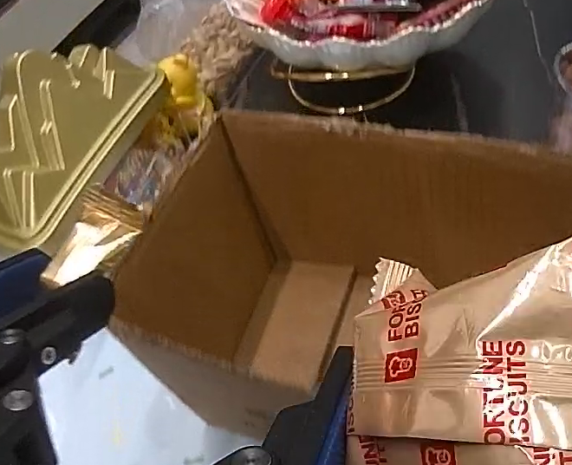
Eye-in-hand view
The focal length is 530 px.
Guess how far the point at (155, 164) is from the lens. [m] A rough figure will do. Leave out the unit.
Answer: 0.48
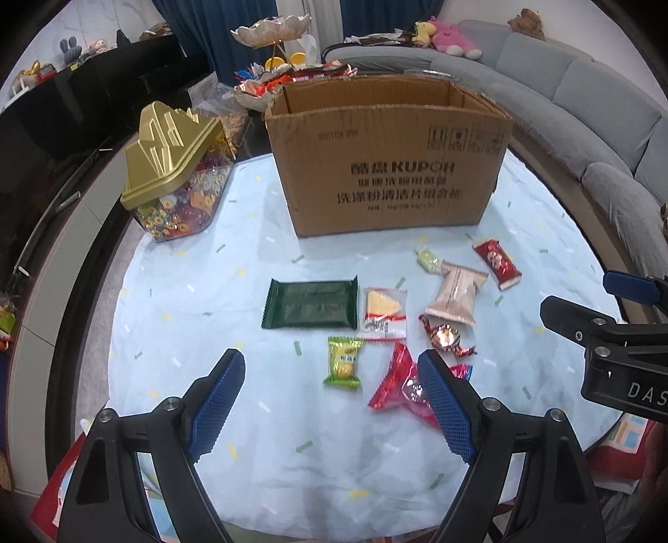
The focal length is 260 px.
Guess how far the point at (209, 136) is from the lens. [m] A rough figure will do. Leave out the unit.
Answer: 0.32
